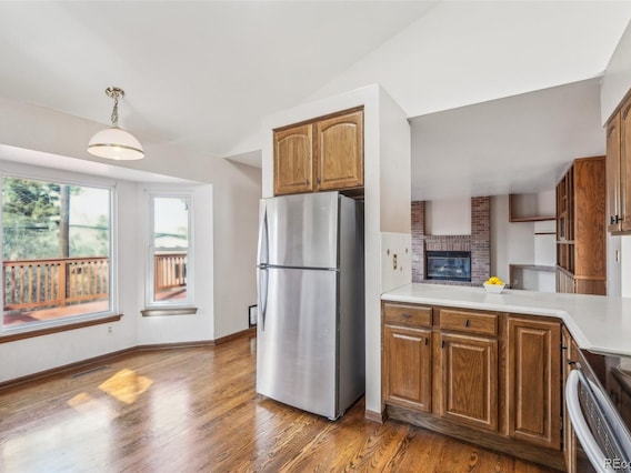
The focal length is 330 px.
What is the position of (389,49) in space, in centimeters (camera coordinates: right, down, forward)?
(65, -164, 286)

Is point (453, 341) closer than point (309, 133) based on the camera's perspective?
Yes

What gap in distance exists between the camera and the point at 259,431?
90.0 inches

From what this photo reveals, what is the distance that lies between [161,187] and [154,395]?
2.42 metres

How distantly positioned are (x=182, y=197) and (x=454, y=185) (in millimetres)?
4708

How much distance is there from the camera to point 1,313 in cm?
301

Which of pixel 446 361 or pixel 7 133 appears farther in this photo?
pixel 7 133

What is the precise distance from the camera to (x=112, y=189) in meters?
3.82

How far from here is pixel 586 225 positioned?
3964 millimetres

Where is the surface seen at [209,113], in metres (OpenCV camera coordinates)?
(-1.10, -1.28, 3.41)

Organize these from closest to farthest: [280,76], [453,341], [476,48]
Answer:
[453,341] → [476,48] → [280,76]

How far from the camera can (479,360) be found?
2.01 metres

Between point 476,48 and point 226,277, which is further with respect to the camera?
point 226,277

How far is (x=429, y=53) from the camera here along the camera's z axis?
8.89 feet

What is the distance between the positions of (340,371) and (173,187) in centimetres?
308

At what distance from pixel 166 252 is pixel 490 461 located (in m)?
3.86

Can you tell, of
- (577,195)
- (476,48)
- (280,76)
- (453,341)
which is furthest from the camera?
(577,195)

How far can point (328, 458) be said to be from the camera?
6.53ft

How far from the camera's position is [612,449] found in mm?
791

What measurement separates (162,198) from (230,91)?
5.80 ft

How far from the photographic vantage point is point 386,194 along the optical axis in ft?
8.29

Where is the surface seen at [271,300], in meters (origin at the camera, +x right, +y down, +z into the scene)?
(-0.36, 0.52, 2.66)

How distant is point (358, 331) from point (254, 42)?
8.11ft
